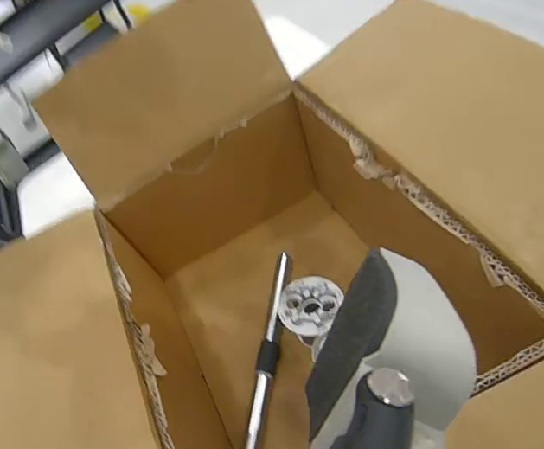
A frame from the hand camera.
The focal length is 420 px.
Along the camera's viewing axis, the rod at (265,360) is 0.416 m out.
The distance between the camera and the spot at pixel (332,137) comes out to 0.399 m.
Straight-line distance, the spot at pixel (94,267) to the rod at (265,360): 0.188 m.
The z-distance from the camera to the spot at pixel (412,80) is 0.373 m.
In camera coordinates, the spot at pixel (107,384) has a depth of 0.283 m.
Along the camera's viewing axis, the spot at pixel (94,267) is 0.348 m out.
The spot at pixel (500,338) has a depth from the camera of 0.315 m.
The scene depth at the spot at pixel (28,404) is 0.283 m.
